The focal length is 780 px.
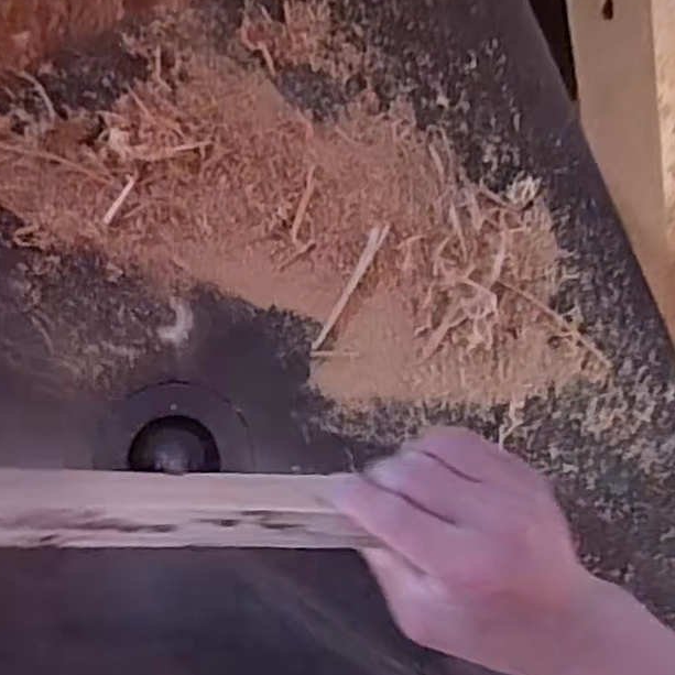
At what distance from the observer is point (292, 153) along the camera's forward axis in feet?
1.483

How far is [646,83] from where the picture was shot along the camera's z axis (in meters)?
0.833

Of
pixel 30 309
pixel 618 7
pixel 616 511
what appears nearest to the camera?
pixel 30 309

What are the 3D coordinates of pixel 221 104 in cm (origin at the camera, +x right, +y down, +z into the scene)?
(-6.7, -13.2, 44.2)

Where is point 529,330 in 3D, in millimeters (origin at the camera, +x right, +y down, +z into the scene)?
(116, -4, 495)

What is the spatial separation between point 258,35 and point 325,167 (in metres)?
0.082

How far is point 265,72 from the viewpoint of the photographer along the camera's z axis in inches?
17.66

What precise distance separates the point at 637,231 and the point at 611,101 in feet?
0.507

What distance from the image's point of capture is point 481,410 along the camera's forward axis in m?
0.487

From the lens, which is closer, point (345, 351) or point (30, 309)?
point (30, 309)

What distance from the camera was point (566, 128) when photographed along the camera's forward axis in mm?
501

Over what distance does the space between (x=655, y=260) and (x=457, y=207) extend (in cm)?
55.2

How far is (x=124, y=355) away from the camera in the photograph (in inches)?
16.96

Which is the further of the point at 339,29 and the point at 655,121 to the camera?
the point at 655,121

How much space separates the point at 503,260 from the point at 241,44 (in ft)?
0.652

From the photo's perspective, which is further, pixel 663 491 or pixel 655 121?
pixel 655 121

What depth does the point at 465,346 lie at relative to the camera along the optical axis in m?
0.481

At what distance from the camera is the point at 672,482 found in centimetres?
52.2

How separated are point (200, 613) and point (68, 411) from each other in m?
0.140

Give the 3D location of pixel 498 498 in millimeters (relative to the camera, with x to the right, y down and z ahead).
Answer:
(70, 72, 354)

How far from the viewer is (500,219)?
19.05 inches

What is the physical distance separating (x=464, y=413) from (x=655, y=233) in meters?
0.557

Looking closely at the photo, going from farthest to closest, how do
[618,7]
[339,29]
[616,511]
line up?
[618,7]
[616,511]
[339,29]
